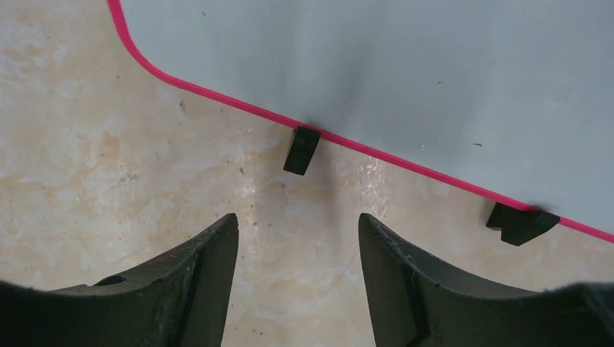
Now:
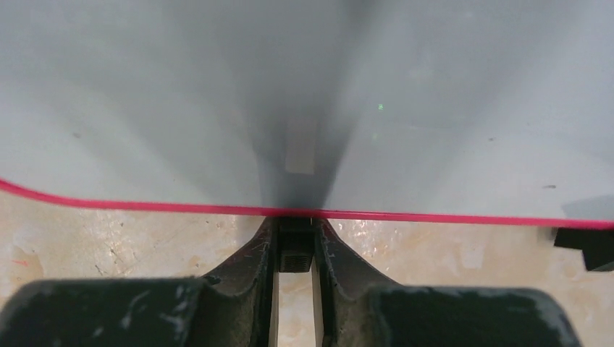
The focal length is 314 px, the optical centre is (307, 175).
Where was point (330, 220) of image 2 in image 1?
[331, 140]
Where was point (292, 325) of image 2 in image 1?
[293, 223]
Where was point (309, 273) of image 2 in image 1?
[310, 181]
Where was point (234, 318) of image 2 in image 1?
on the gripper
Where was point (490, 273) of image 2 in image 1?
[455, 203]
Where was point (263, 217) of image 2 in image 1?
[281, 131]
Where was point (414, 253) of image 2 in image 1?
[394, 176]
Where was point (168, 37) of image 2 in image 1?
out of view
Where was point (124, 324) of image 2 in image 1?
on the gripper
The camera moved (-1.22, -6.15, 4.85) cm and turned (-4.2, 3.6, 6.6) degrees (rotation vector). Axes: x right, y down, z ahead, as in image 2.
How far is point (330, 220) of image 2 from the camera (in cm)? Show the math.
Match in image 1: (331, 140)
Lens distortion: small
Without the rotation = (331, 140) rotated by (4.2, -3.6, -6.6) degrees = (306, 115)
Shift in y = 115 − 220 = -105 px
Pixels from centre = 115 − 175 = -60 px
Depth = (focal length × move down − pixels from centre × move ahead) / shift = (314 × (-6.15) − (-60) × 4.85) / (-105) = (-1931.1 − (-291)) / (-105) = -1640.1 / (-105) = 15.6 cm
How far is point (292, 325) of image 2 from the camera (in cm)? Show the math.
Match in image 1: (293, 223)
Lens distortion: small
Without the rotation = (293, 223) rotated by (4.2, -3.6, -6.6) degrees = (278, 202)
Shift in y = 202 − 325 = -123 px
Pixels from centre = 202 − 175 = 27 px
Depth = (focal length × move down − pixels from centre × move ahead) / shift = (314 × (-6.15) − 27 × 4.85) / (-123) = (-1931.1 − 130.95) / (-123) = -2062.05 / (-123) = 16.8 cm
